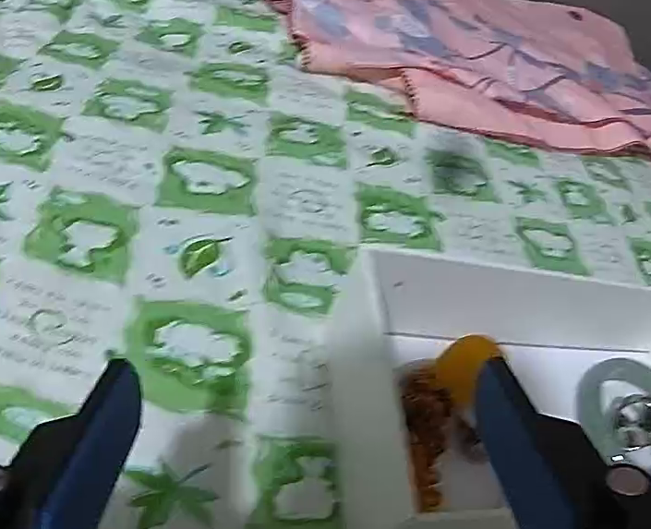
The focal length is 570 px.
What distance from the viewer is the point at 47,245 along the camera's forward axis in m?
0.199

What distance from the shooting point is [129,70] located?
29.7cm

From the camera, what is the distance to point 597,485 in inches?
2.93

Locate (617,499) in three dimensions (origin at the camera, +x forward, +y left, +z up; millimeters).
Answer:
(70, -42, -35)

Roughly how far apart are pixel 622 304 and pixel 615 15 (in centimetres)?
69.8

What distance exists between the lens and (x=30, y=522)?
0.065 metres

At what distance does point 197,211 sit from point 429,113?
180mm

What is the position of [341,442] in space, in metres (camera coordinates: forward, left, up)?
(0.179, -0.005, -0.058)

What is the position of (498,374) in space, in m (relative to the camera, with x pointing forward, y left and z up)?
(0.101, -0.032, -0.021)

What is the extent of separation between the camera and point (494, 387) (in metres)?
0.100

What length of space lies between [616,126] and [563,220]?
0.158 metres

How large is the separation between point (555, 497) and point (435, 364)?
0.124 m

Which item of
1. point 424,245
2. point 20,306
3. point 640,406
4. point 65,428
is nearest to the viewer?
point 65,428

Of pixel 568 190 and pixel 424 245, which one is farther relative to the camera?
pixel 568 190

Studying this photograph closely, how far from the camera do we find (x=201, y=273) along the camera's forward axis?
215 mm

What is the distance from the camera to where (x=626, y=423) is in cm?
21.6

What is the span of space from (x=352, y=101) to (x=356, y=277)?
0.617 ft

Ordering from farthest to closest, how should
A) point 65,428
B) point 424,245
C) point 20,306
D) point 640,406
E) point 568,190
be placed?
point 568,190, point 424,245, point 640,406, point 20,306, point 65,428

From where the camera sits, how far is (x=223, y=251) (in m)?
0.226

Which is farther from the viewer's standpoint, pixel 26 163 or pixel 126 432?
pixel 26 163

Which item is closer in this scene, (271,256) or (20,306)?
(20,306)

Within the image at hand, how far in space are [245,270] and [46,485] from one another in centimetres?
15.5

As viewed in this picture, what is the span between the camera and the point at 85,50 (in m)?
0.300
